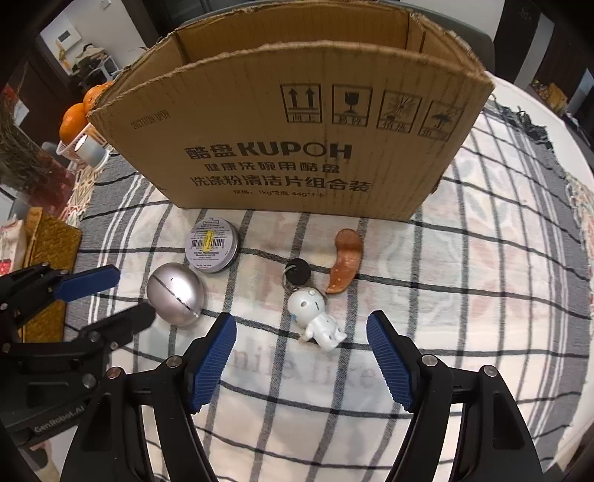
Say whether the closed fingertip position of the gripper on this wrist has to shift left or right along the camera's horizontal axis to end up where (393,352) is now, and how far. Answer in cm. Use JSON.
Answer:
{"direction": "right", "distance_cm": 3.6}

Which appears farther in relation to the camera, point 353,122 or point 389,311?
point 389,311

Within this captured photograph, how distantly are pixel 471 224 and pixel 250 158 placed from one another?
8.36 inches

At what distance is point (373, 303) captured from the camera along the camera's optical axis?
6.89 inches

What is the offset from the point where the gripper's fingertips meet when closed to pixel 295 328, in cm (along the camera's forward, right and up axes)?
(4.7, -0.5, -2.2)

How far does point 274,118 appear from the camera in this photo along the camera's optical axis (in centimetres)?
9.5

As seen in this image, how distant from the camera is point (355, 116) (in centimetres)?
8.7

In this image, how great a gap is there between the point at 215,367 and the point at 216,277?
0.122 metres

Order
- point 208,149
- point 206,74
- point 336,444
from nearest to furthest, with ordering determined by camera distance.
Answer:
1. point 206,74
2. point 208,149
3. point 336,444

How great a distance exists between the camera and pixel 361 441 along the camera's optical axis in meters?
0.141

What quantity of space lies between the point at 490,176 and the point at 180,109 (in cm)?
31.4

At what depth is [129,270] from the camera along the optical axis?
0.685 ft

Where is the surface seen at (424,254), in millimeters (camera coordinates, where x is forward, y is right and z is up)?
(181, 109, 1)

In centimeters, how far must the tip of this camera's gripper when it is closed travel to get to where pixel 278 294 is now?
6.0

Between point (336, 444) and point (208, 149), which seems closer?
point (208, 149)

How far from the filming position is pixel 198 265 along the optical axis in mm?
181

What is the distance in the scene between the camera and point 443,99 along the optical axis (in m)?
0.064

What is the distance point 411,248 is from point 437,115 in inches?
5.08

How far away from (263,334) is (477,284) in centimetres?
20.0

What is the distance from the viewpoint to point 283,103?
0.085 meters

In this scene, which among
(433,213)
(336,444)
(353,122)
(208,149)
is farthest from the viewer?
(433,213)

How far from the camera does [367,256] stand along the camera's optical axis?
0.186 meters

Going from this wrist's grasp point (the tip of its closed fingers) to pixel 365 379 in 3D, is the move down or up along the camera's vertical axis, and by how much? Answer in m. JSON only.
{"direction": "down", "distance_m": 0.062}

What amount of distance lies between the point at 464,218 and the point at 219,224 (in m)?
0.235

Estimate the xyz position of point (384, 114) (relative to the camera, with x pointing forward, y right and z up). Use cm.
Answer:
(8.2, 3.7, 6.2)

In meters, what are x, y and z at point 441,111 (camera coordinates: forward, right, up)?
(0.070, 0.061, 0.063)

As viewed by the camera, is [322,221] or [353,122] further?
[322,221]
